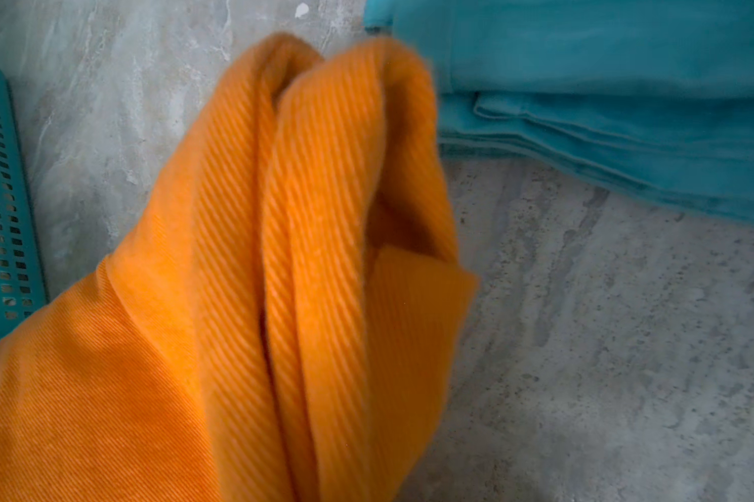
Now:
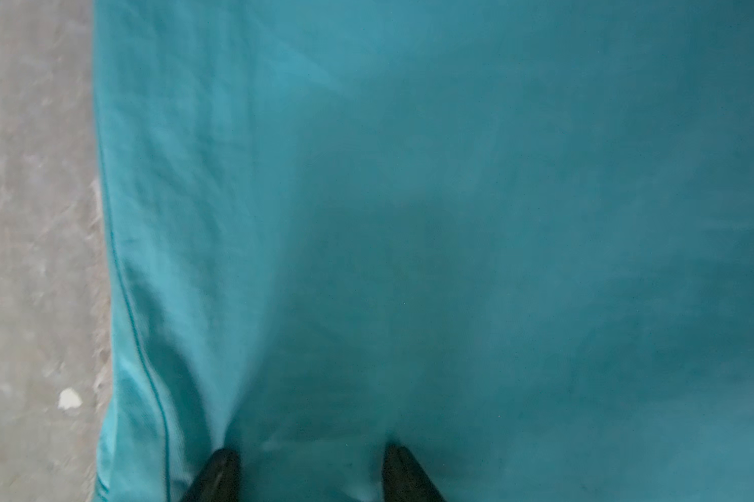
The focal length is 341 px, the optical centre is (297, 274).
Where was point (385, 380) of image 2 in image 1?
out of view
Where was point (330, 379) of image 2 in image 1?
out of view
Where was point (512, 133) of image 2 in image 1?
out of view
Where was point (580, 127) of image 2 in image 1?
out of view
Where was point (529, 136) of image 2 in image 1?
out of view
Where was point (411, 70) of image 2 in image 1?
out of view
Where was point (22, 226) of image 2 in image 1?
out of view
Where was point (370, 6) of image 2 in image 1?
out of view
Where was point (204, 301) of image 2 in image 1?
out of view
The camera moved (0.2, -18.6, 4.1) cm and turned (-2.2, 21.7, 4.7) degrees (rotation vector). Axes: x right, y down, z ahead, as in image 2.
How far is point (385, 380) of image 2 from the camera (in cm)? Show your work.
Same point in image 1: out of view, so can't triangulate
Depth: about 9.0 cm
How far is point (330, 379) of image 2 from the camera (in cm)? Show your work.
Same point in image 1: out of view, so can't triangulate
Depth: about 9.1 cm
